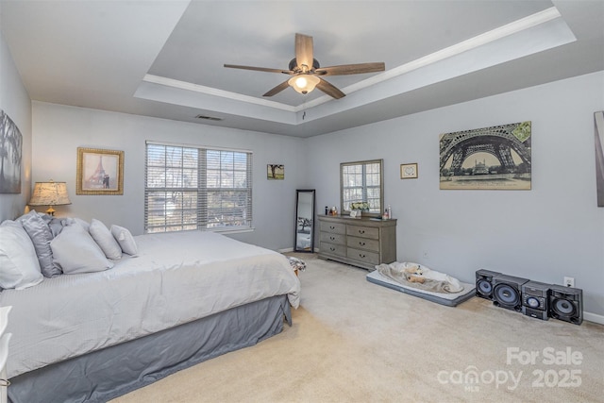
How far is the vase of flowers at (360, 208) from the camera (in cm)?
509.8
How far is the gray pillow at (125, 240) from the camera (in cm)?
250.8
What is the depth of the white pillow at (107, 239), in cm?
230.1
